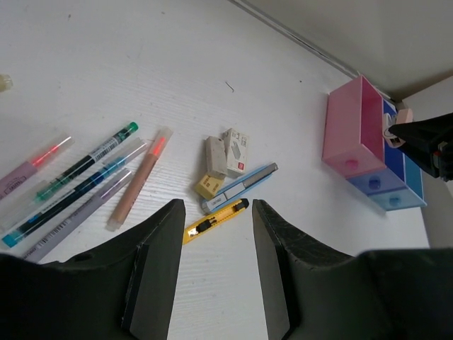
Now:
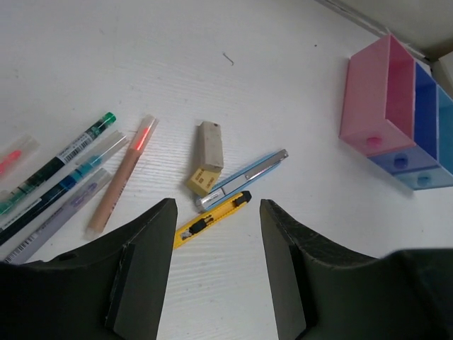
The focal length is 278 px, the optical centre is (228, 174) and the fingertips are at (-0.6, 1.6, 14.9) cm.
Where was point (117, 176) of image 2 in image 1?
[136, 176]
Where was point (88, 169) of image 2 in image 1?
[114, 168]
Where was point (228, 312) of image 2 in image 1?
[228, 307]
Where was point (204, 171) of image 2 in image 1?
[210, 178]
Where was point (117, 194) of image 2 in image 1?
[137, 191]
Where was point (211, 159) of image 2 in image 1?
[217, 167]
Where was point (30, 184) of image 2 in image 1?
[66, 176]
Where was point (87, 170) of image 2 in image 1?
[113, 168]
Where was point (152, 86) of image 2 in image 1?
[167, 104]
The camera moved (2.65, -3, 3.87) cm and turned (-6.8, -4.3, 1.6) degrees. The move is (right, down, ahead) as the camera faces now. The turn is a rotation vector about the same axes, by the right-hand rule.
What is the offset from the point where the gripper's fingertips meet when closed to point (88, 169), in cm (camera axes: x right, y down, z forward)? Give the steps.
Same point in image 1: (114, 168)
Lens distortion: small
Corrected for the turn = (114, 168) rotated by (6.8, 4.3, -1.6) degrees = (136, 138)
Shift in x = 136 - 88 = 48 px
Pixels from centre = 136 - 228 = -92 px
Depth = (focal length * move right - pixels from centre * move ahead) / shift = (278 * 2.65 - (-92) * 3.87) / 48 = (736.7 - (-356.04)) / 48 = 1092.74 / 48 = 22.8 cm
Right of the camera = (x - centre x) * depth / focal length = (88 - 228) * 22.8 / 278 = -11.5 cm
Down from the camera = (y - centre y) * depth / focal length = (169 - 174) * 22.8 / 278 = -0.4 cm
From the fingertips = (right, down, depth) - fingertips = (-11.5, -0.4, 22.8) - (-0.6, 1.6, 14.9) = (-10.9, -2.0, 7.9) cm
Would the fingertips close on that exact spot? no
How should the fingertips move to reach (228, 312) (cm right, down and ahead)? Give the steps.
Same point in image 1: (228, 307)
Lens distortion: small
Corrected for the turn = (228, 307) rotated by (6.8, 4.3, -1.6) degrees = (252, 268)
Shift in y = 268 - 312 = -44 px
Pixels from centre = 268 - 174 = 94 px
Depth = (focal length * move down - pixels from centre * move ahead) / shift = (278 * (-3) - 94 * 3.87) / (-44) = (-834 - 363.78) / (-44) = -1197.78 / (-44) = 27.2 cm
Right of the camera = (x - centre x) * depth / focal length = (228 - 228) * 27.2 / 278 = 0.0 cm
Down from the camera = (y - centre y) * depth / focal length = (312 - 174) * 27.2 / 278 = 13.5 cm
From the fingertips = (right, down, depth) - fingertips = (0.0, 13.5, 27.2) - (-0.6, 1.6, 14.9) = (0.6, 11.9, 12.3) cm
Would the fingertips close on that exact spot? no
